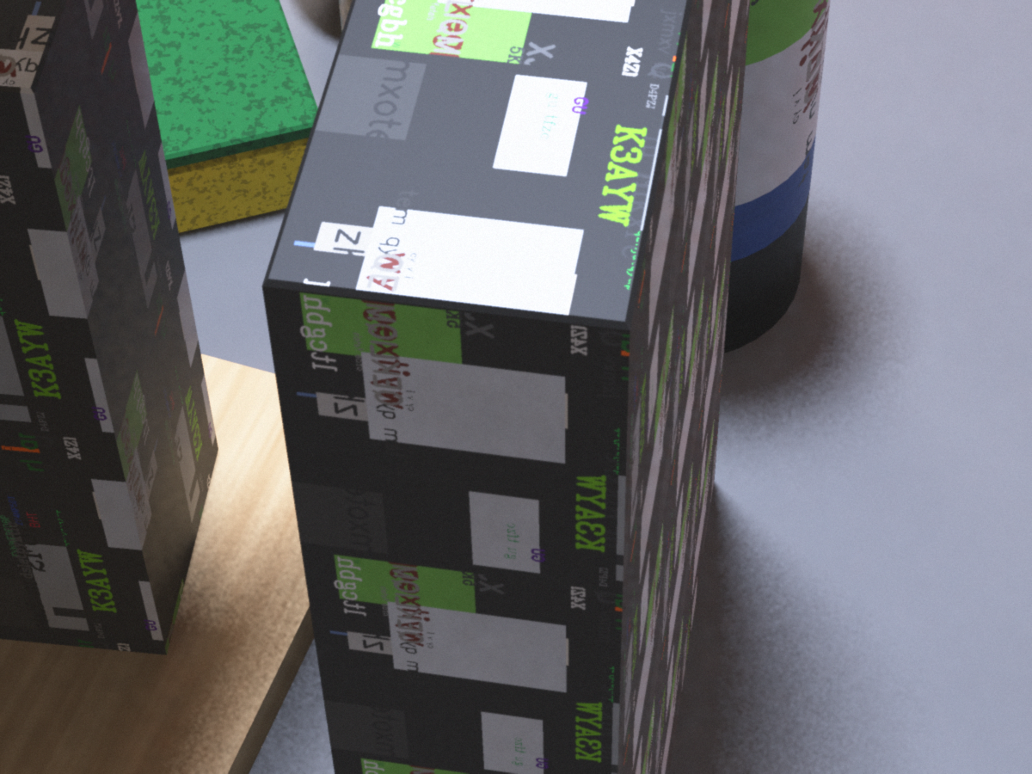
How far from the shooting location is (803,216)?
0.702 meters

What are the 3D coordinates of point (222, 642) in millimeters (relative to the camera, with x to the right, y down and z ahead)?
(-76, 66, 638)

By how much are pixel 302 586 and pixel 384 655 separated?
24.9 cm

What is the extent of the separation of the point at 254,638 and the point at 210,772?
40 millimetres

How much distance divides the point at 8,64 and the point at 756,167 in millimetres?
240

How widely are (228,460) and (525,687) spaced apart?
0.286m

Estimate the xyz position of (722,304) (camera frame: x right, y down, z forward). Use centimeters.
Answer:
(5.0, -2.0, 60.1)

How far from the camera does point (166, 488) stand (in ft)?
2.030

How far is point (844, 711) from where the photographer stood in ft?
2.099

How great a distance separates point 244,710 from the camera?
0.625 m

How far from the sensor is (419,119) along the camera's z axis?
0.353m

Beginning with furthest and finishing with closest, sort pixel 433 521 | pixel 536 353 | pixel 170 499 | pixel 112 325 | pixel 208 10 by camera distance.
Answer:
pixel 208 10, pixel 170 499, pixel 112 325, pixel 433 521, pixel 536 353

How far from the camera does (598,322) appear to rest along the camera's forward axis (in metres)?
0.329

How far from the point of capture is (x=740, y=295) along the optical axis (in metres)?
0.698

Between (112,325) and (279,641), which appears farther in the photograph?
(279,641)

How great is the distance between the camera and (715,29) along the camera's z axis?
17.05 inches

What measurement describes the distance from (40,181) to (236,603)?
0.178 meters

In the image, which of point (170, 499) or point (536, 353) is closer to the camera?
point (536, 353)

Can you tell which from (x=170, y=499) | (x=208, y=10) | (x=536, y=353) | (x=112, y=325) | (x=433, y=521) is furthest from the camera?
(x=208, y=10)

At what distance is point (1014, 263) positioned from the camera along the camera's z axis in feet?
2.414

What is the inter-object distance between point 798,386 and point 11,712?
0.239 m

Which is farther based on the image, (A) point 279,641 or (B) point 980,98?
(B) point 980,98

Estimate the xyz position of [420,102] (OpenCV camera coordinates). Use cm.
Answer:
(-1.4, -4.1, 35.5)
